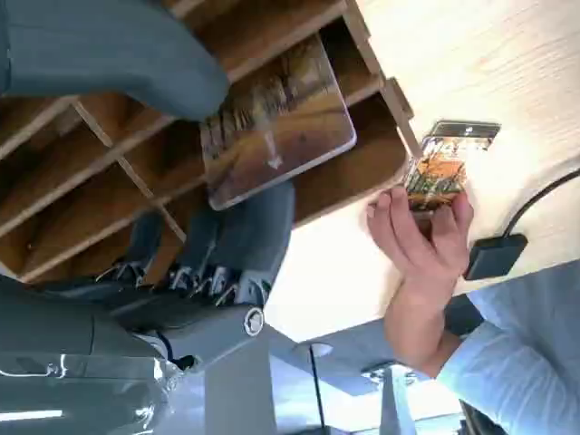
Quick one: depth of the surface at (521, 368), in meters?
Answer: 0.488 meters
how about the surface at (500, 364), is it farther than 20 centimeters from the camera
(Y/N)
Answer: Y
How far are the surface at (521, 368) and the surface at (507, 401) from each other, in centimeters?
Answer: 4.3 centimeters
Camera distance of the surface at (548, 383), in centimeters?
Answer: 48.3 centimeters
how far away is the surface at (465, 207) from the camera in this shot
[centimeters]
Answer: 37.5 centimeters
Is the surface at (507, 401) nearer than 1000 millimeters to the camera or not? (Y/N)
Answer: Y
